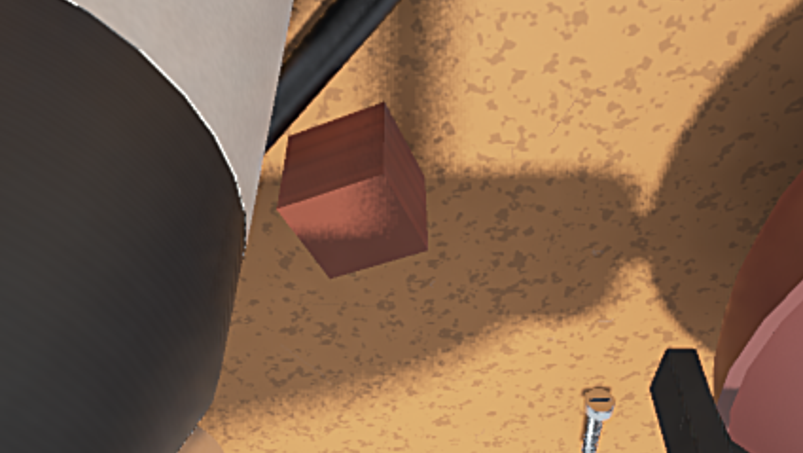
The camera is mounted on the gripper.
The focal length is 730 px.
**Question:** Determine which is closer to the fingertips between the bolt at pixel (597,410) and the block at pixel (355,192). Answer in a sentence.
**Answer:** If you compare the bolt at pixel (597,410) and the block at pixel (355,192), the one nearest the gripper jaws is the block.

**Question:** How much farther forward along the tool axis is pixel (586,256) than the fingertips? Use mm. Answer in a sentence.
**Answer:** The fingertips would draw even with pixel (586,256) after a forward move of 47 mm.

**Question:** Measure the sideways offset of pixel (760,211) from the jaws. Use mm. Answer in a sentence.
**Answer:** Compared with the fingertips, pixel (760,211) sits off to the side by 85 mm to the right.

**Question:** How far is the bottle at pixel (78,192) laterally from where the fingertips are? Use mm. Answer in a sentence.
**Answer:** The side-to-side move that centers the gripper on the bottle at pixel (78,192) is 20 mm to the left.

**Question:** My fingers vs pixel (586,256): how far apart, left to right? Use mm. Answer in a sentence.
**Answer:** The left-right offset of pixel (586,256) with respect to the end effector is 47 mm to the right.

